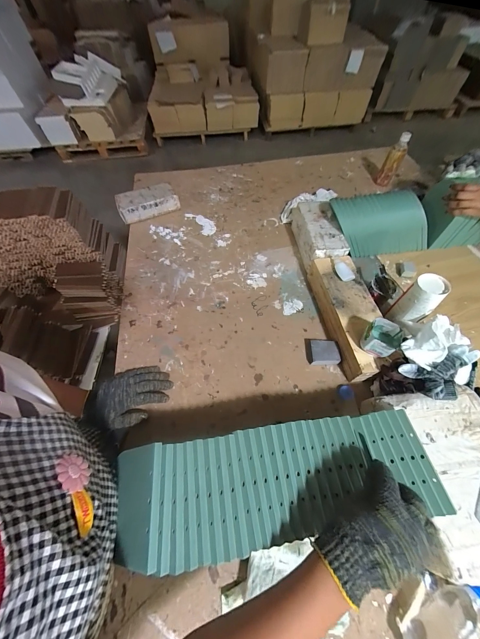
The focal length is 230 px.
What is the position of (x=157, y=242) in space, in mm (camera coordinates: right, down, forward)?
(-289, -272, 812)

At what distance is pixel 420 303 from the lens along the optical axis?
1.658 ft

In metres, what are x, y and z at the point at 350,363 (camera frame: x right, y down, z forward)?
(0.259, 0.103, 0.545)

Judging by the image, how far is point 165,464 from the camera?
1.150 feet

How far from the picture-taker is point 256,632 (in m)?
0.24

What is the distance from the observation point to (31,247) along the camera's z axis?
4.430ft

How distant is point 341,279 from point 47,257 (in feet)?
5.47

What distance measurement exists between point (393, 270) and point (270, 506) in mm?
731

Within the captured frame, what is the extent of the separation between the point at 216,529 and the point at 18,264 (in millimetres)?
1853

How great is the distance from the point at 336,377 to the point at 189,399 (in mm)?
356

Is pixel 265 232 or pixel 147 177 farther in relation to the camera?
pixel 147 177

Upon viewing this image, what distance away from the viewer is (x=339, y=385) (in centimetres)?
55.7

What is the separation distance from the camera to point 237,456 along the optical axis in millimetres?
363

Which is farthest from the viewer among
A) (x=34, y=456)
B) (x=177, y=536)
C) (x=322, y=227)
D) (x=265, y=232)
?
(x=265, y=232)

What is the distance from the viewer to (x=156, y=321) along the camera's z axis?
637 mm

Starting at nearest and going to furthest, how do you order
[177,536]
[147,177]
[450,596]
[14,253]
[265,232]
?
[177,536] → [450,596] → [265,232] → [147,177] → [14,253]

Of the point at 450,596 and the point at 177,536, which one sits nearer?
the point at 177,536

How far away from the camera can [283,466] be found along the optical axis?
1.178 feet

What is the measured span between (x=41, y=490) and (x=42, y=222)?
1.51 metres

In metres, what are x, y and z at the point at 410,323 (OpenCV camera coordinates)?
(0.399, 0.008, 0.543)

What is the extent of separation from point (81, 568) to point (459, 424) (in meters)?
0.58

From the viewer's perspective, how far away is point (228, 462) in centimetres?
35.7

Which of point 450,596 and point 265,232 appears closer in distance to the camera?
point 450,596
